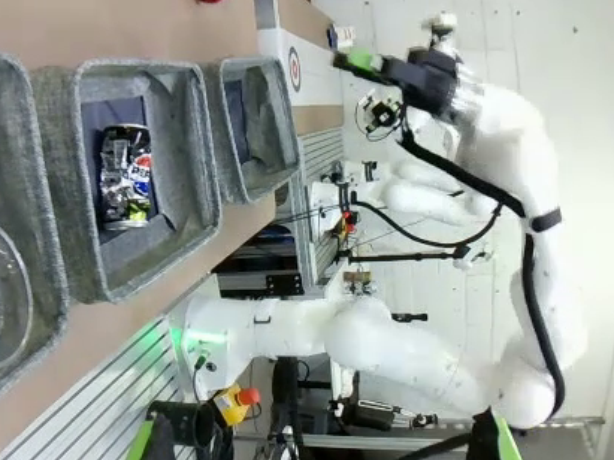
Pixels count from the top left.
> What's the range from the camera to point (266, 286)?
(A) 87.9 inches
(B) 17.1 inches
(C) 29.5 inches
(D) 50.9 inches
A
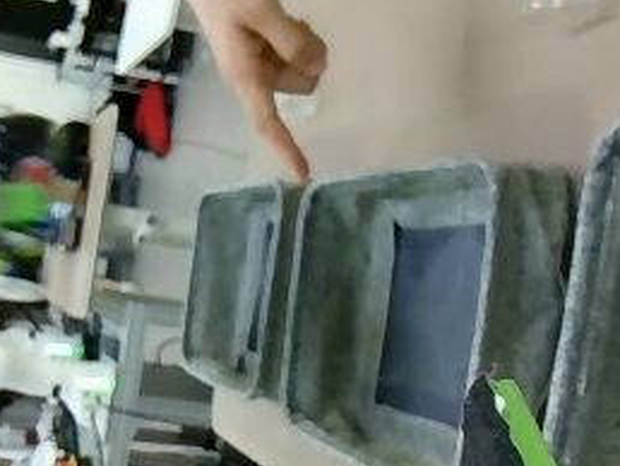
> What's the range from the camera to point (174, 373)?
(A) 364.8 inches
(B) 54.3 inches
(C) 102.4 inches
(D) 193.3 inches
C
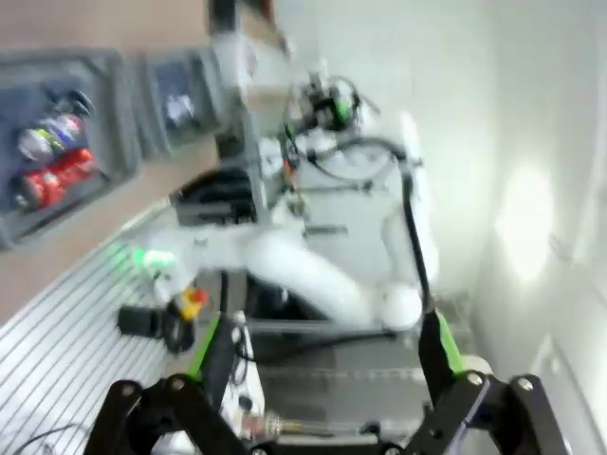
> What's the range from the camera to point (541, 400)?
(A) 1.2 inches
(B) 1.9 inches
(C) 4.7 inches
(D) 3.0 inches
D
